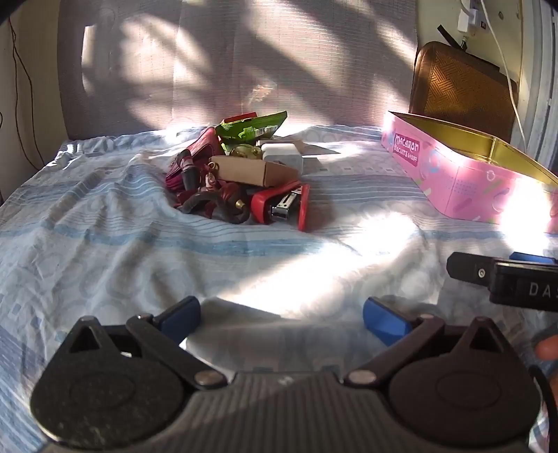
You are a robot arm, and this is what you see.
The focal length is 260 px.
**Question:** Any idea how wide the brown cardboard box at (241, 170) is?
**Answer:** 2.2 centimeters

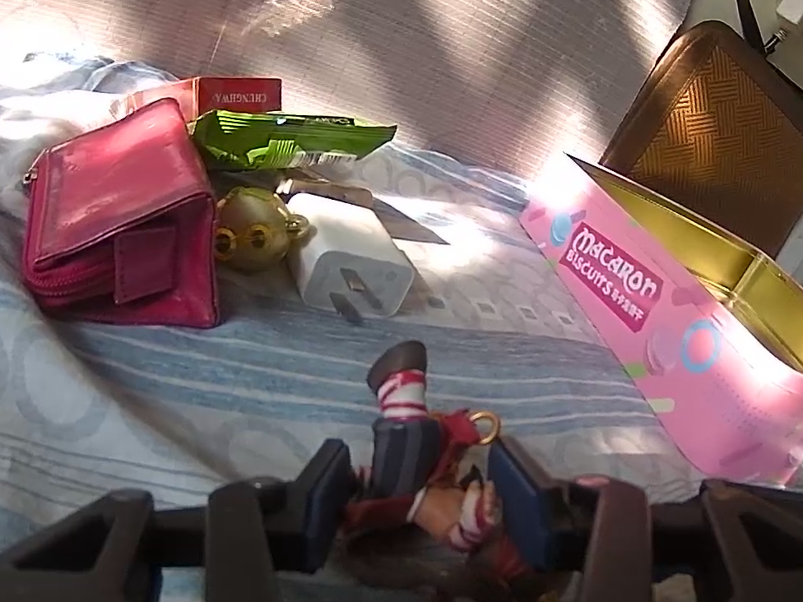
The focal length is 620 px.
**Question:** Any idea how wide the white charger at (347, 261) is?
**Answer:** 5.3 centimeters

